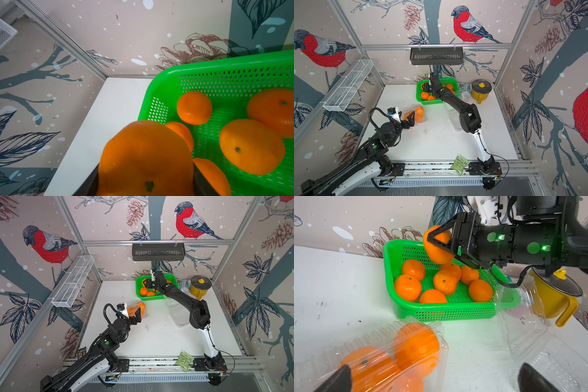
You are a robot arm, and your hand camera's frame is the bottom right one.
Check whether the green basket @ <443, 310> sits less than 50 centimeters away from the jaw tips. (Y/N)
Y.

